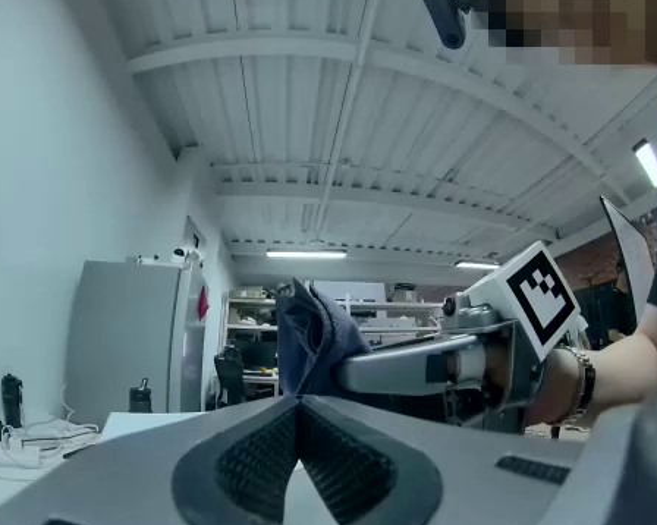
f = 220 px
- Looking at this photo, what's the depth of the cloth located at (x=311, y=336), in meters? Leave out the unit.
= 0.14
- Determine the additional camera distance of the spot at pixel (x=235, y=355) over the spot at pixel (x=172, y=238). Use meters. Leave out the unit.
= 0.73
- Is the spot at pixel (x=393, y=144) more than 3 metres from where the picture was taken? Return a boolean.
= false
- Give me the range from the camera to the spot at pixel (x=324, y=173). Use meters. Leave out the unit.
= 2.37
